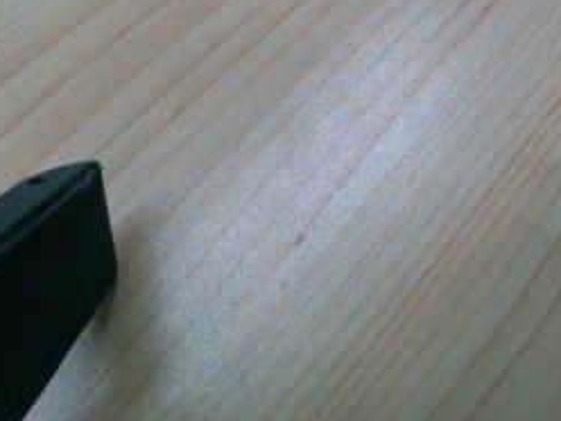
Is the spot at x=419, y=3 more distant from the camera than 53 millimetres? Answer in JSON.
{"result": true}
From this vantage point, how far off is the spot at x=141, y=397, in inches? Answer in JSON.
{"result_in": 3.6}
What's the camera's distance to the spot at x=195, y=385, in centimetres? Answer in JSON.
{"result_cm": 9.2}
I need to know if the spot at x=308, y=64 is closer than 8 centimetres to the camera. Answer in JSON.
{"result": false}
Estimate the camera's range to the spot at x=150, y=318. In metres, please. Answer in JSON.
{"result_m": 0.097}
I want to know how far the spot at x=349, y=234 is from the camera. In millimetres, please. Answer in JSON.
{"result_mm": 100}
